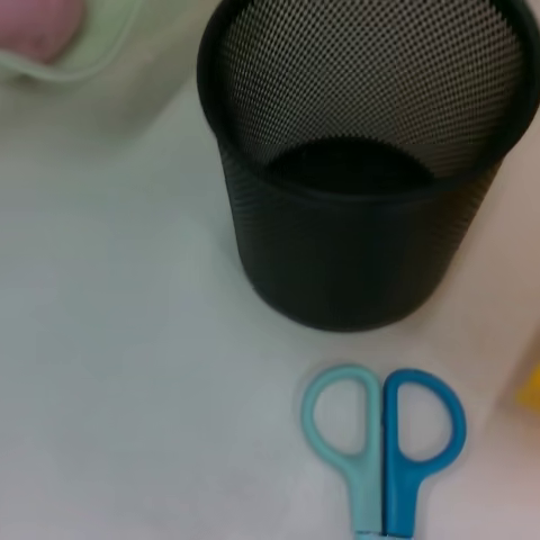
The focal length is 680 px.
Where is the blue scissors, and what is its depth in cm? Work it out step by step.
Location: (380, 516)
Opposite edges: (316, 452), (460, 452)
Size in the image = 460 - 316 = 144 px
Actual size ~ 4.6 cm
Distance = focal length * actual size / size in the image = 680 * 4.6 / 144 = 21.7 cm
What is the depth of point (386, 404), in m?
0.23
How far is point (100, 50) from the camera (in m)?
0.31
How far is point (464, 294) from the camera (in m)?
0.24
